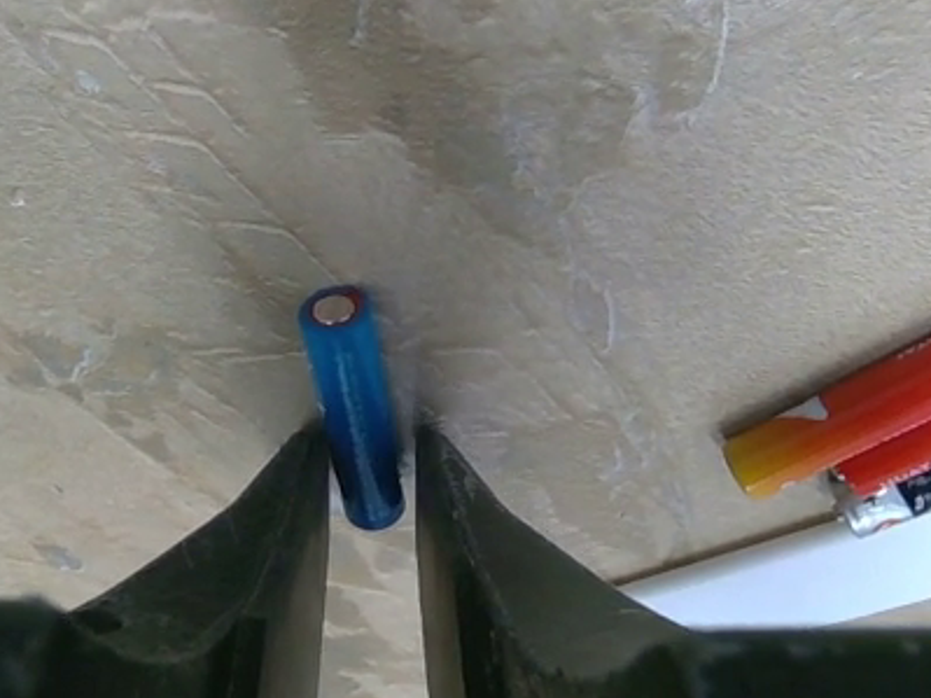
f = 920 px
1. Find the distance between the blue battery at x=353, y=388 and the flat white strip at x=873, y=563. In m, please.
0.102 m
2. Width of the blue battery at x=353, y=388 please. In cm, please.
1.1 cm
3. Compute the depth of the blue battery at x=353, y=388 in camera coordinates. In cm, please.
13.0 cm
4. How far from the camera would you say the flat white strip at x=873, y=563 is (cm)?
16.2 cm
